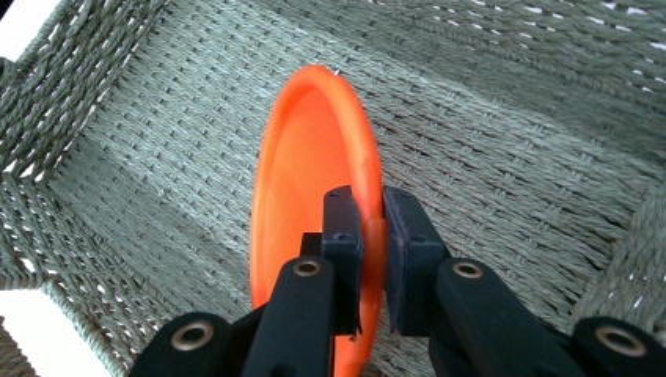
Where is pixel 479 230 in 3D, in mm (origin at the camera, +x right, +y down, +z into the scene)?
(81, 23, 188)

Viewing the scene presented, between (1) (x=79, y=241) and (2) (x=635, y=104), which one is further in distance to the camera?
(1) (x=79, y=241)

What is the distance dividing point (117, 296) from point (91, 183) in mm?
123

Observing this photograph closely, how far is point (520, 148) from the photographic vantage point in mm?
190

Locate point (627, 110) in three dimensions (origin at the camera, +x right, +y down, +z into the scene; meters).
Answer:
(0.155, -0.041, 0.178)

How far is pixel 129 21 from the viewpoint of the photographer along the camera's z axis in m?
0.284

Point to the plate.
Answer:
[313,179]

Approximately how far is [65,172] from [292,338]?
335mm

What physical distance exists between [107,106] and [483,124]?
1.003 feet

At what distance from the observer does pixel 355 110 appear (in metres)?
0.107

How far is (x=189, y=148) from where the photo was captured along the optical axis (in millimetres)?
262

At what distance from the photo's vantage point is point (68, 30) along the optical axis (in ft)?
0.830

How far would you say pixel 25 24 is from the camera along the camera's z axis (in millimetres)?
378

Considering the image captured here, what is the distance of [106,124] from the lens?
29.5cm

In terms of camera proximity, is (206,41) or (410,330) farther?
(206,41)

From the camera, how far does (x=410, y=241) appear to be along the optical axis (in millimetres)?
73

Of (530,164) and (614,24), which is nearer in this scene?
(614,24)

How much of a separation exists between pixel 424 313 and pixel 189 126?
24.6cm
